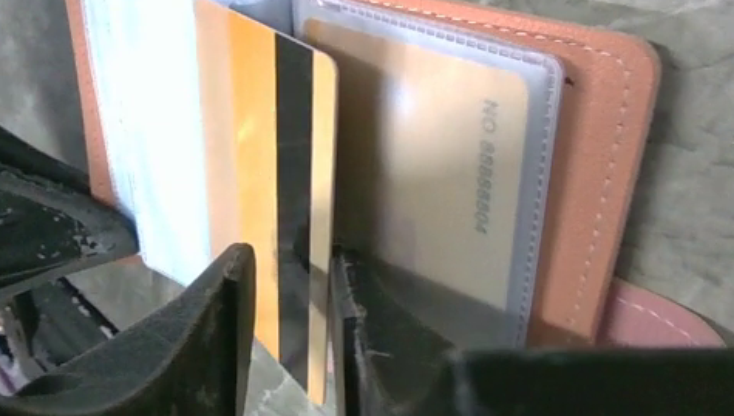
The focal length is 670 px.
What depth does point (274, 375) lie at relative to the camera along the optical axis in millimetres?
209

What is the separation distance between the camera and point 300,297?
15.8cm

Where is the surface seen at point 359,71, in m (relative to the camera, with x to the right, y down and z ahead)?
(-0.002, -0.027, 0.132)

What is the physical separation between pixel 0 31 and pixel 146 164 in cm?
13.9

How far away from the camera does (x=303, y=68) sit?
5.06 inches

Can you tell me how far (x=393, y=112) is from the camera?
129 millimetres

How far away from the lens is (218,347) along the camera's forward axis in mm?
107

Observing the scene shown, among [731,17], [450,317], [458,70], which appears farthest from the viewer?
[450,317]

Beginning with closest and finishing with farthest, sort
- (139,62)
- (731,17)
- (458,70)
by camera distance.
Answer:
(731,17) < (458,70) < (139,62)

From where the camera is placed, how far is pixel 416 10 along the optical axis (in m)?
0.12

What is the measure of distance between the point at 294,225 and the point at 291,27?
0.142 ft

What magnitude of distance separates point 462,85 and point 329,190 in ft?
0.12

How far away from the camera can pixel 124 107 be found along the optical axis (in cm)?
18.1

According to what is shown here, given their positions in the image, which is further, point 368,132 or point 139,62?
point 139,62

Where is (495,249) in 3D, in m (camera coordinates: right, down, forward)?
(0.023, 0.007, 0.125)

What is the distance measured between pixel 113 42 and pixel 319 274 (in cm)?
8.4

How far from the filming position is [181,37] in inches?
6.07

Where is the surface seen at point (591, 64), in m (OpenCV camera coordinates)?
(0.033, -0.021, 0.101)

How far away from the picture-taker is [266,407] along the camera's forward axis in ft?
0.72

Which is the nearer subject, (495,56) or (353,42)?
(495,56)

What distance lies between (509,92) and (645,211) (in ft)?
0.09

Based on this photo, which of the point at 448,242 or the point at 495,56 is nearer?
the point at 495,56

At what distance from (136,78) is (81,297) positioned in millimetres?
182
